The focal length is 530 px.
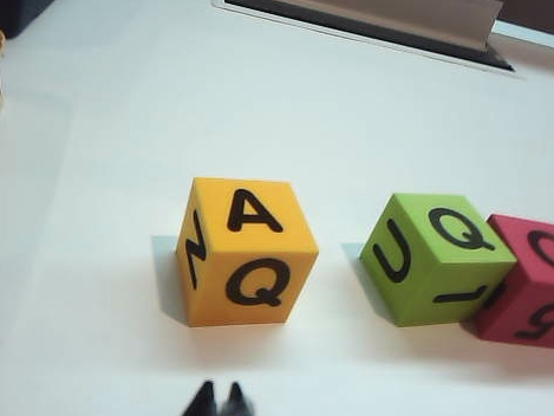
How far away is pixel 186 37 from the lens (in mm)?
487

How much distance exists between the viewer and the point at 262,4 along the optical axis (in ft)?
2.000

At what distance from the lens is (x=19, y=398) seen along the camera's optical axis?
20.6 centimetres

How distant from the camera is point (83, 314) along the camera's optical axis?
0.790 feet

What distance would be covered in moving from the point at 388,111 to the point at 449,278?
24.9 centimetres

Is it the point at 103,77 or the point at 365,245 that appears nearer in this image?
the point at 365,245

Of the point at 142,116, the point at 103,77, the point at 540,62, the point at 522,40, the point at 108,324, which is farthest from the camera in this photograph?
the point at 522,40

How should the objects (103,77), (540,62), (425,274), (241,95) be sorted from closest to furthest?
(425,274) → (103,77) → (241,95) → (540,62)

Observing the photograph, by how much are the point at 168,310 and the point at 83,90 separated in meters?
0.196

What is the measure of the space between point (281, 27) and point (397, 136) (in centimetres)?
20.2

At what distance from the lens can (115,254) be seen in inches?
10.69

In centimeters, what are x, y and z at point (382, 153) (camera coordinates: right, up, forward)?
(8.4, 4.4, 42.6)

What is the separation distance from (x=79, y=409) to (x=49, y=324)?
4.2 cm

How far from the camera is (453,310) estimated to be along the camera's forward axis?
0.293 metres

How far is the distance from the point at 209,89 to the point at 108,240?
188 millimetres

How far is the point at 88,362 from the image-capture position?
0.225 meters

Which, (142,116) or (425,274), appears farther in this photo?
(142,116)

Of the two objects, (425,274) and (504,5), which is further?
(504,5)

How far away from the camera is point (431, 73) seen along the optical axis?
589 mm

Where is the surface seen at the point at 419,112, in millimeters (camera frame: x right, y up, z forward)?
(134, 90, 503)

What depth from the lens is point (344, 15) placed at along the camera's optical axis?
0.657 metres

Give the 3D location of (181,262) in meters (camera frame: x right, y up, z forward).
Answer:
(-0.048, -0.028, 0.270)

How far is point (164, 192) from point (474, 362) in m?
0.195
